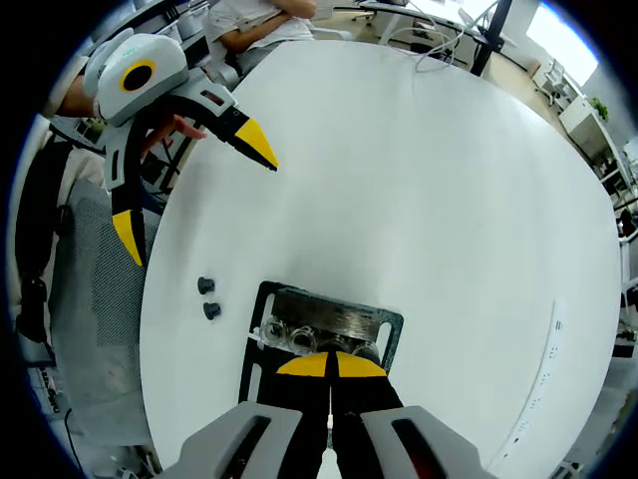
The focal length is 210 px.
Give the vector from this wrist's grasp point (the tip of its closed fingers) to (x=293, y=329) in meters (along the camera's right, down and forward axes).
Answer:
(-0.029, -0.007, 0.017)

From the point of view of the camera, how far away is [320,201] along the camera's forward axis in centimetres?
20.7

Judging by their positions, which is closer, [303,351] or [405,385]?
[303,351]

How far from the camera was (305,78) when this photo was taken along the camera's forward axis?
255mm

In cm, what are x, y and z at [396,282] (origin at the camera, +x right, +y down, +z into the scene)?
(6.3, 2.7, 18.7)

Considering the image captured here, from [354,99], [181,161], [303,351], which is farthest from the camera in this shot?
[181,161]

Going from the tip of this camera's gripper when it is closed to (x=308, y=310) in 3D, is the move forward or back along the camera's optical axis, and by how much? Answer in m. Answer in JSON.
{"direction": "forward", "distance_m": 0.022}

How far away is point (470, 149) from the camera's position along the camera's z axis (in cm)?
21.1

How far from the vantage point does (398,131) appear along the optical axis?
220mm

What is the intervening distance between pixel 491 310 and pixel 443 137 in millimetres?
220

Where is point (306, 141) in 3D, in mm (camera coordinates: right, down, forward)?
(-26, -132, 224)

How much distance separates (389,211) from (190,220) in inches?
8.96

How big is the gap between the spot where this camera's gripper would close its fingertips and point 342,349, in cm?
0.9

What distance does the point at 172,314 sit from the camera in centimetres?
19.5

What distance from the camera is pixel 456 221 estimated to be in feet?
0.636

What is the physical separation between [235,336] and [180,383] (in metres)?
0.120

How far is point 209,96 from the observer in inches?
4.83

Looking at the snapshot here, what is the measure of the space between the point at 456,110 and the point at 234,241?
14.28 inches

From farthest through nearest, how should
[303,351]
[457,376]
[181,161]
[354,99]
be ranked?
1. [181,161]
2. [354,99]
3. [457,376]
4. [303,351]

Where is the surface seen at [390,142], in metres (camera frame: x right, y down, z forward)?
(0.073, -0.131, 0.217)

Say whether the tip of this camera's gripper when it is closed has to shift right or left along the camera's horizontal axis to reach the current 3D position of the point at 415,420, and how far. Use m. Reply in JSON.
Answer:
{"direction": "right", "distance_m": 0.023}

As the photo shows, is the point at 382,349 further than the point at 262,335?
Yes

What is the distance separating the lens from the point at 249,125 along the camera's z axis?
139 millimetres

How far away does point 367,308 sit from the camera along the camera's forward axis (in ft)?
0.568

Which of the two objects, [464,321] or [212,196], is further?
[212,196]

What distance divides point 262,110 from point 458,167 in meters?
0.273

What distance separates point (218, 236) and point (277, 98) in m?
0.219
